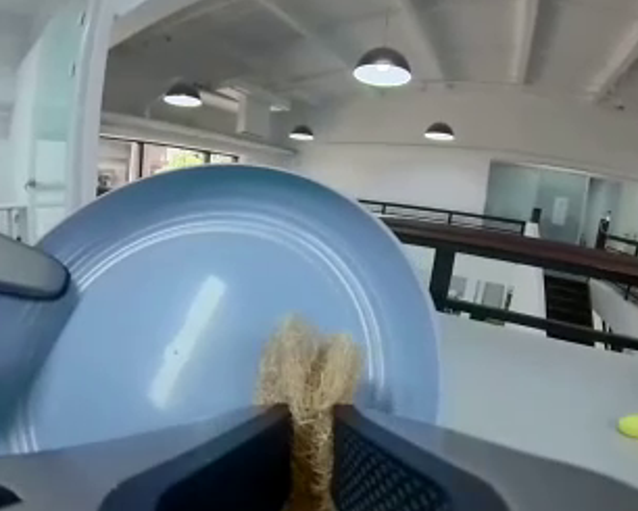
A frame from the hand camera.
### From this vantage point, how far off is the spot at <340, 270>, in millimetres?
178 mm

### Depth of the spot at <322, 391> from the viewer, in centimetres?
11.0 cm

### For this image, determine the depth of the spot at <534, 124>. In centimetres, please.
500.8 cm

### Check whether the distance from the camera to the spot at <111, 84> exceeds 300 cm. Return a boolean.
true

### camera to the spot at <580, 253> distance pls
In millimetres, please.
722 mm

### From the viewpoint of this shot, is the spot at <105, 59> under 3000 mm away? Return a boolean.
true

